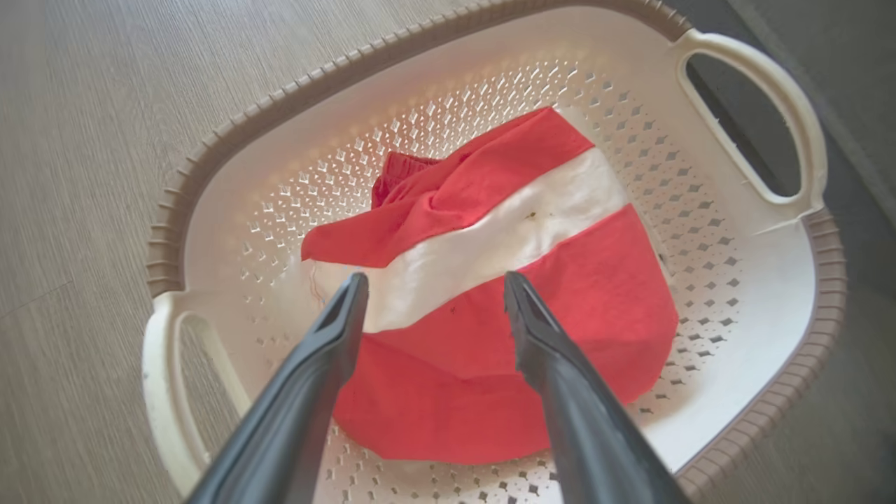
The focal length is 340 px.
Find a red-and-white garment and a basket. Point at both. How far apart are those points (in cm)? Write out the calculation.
Red-and-white garment: at (518, 205), depth ≈ 18.0 cm
Basket: at (502, 58), depth ≈ 19.9 cm
Difference across the image ≈ 8.9 cm
Depth difference = 19.9 − 18.0 = 1.9 cm
Total distance = √(difference across the image² + depth difference²) = √(8.9² + 1.9²) = 9.1 cm
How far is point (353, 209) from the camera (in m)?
0.221
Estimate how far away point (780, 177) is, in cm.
29.1
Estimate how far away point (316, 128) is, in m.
0.169
